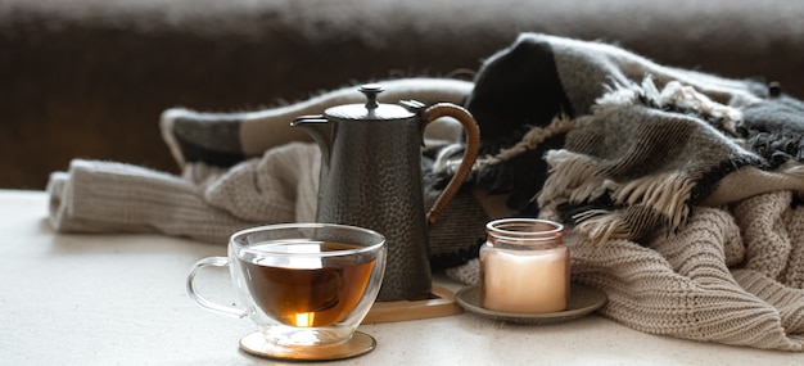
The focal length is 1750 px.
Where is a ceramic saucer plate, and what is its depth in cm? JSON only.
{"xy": [572, 311], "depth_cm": 147.1}
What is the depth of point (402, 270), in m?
1.52
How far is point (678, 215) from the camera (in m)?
1.48
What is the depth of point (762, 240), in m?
1.50
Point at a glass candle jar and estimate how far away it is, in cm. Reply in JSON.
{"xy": [524, 266], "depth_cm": 146.8}
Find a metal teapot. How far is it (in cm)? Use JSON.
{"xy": [387, 179], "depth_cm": 149.8}
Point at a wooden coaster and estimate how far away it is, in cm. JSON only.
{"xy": [308, 351], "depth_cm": 139.8}
